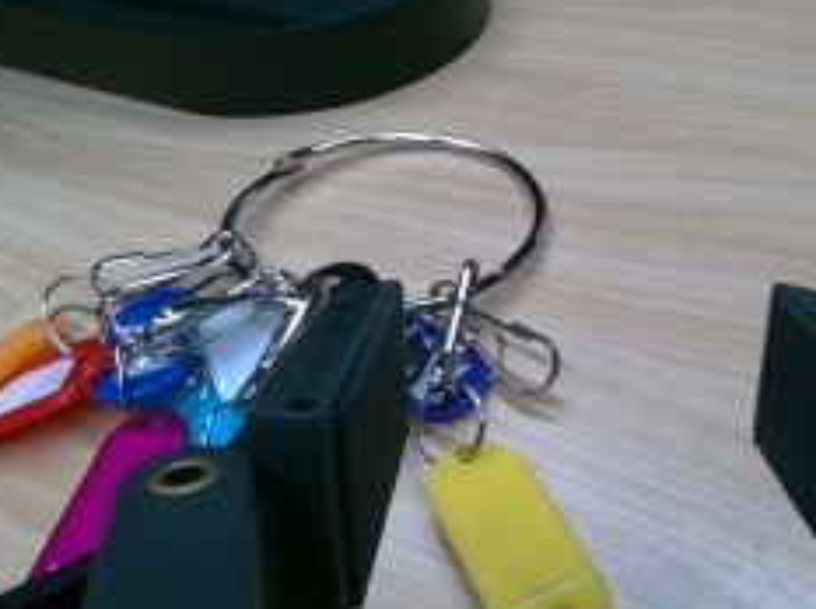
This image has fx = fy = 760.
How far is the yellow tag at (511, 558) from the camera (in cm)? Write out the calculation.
Real size: about 2.0 cm
Endpoints: (471, 583), (567, 525)
Size in the image = sqrt((567 - 471)^2 + (583 - 525)^2) = 112 px
Distance from the camera = focal length * real size / size in the image = 760 * 2.0 / 112 = 13.6 cm
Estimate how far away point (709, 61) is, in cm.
27.1
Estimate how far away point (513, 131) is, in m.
0.245
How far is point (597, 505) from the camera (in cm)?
15.0
